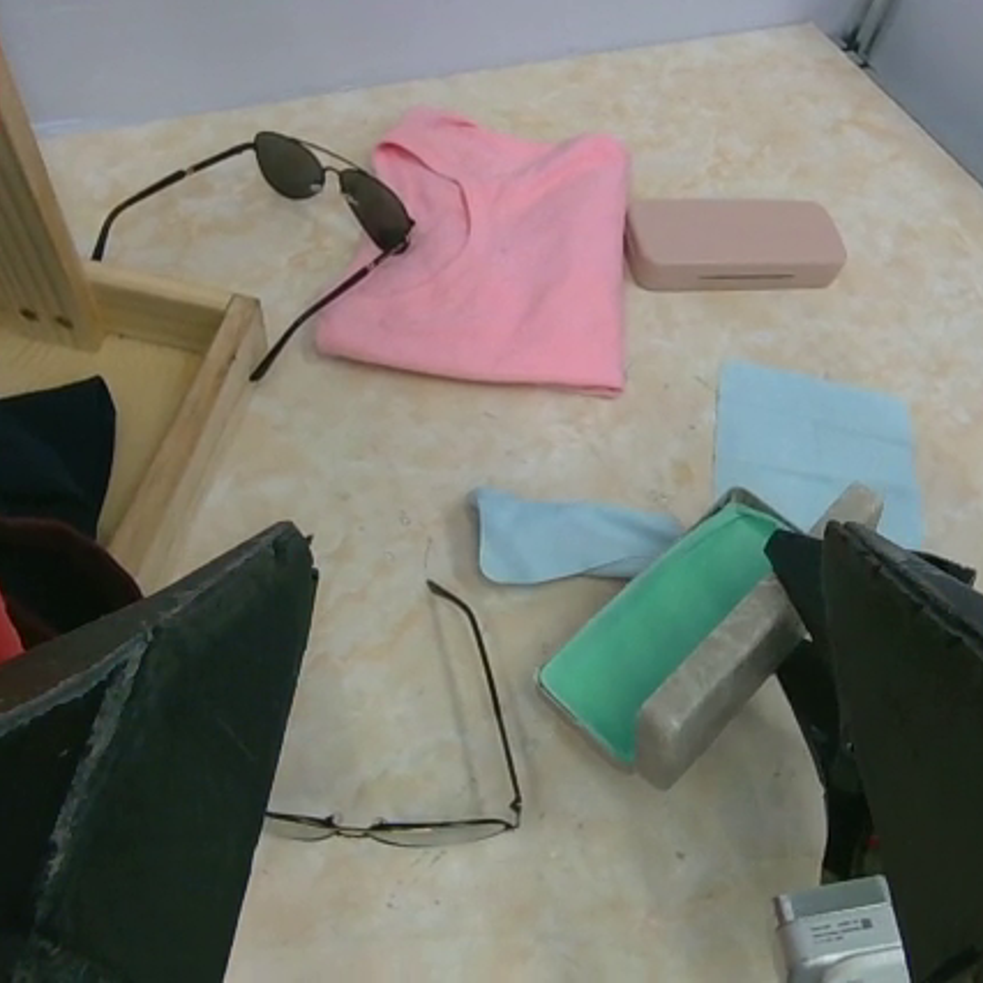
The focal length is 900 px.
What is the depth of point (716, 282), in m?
0.66
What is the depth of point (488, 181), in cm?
66.9
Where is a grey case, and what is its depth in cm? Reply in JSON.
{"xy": [716, 663], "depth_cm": 36.4}
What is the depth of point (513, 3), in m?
0.75
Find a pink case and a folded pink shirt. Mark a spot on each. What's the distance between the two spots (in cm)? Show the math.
Pink case: at (732, 245), depth ≈ 66.0 cm
Folded pink shirt: at (497, 273), depth ≈ 61.0 cm
Offset in the image plane ≈ 17.1 cm
Depth offset = 66.0 - 61.0 = 5.0 cm
Total distance = sqrt(offset in the image plane^2 + depth offset^2) = sqrt(17.1^2 + 5.0^2) = 17.8 cm
